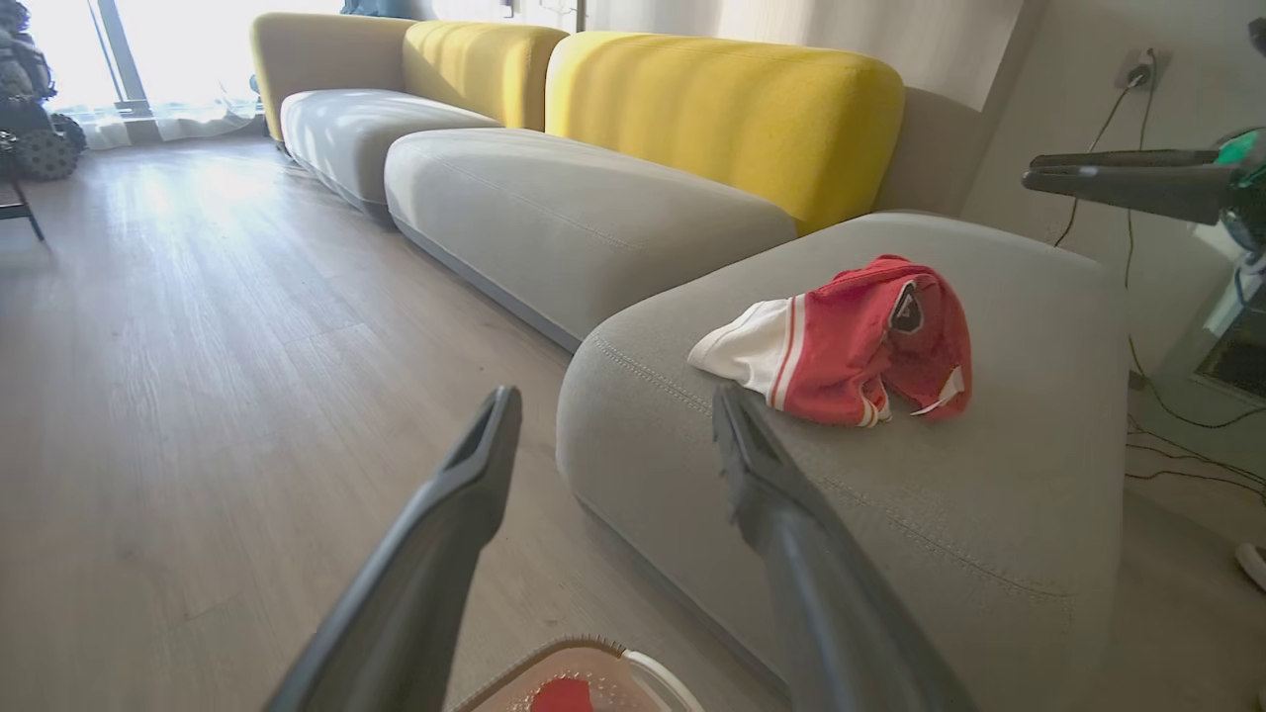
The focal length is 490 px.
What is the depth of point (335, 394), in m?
0.946
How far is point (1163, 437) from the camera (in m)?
1.096
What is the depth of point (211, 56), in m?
2.711
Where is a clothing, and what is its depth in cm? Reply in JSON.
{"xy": [863, 337], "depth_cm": 43.1}
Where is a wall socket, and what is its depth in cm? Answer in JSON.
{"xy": [1135, 57], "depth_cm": 101.0}
